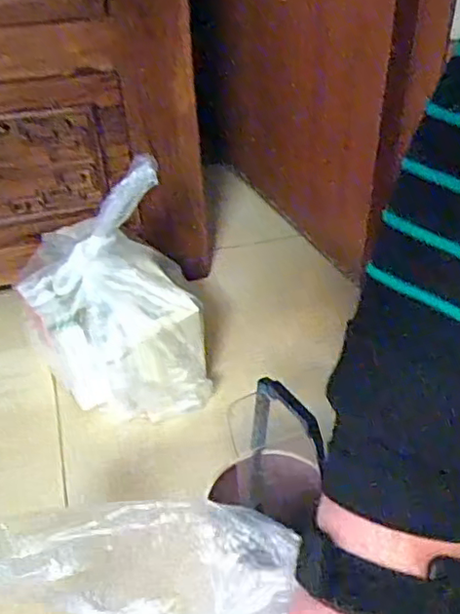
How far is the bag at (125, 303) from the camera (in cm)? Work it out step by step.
Endpoints: (132, 162), (206, 402)
Actual size ≈ 18.9 cm
Size in the image = √((206 − 132)² + (402 − 162)²) = 251 px
Focal length ≈ 630 px
Distance = focal length × actual size / size in the image = 630 × 18.9 / 251 = 47.4 cm
